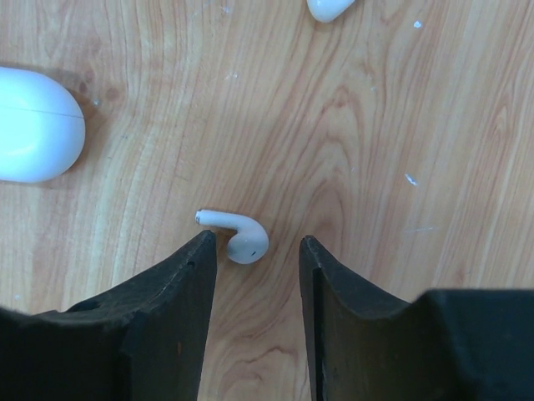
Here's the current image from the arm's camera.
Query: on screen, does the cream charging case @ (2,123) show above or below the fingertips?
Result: above
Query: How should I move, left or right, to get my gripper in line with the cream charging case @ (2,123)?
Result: left
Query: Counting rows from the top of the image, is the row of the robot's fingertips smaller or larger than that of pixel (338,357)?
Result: smaller
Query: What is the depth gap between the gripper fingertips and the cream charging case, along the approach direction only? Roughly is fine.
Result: 13 mm
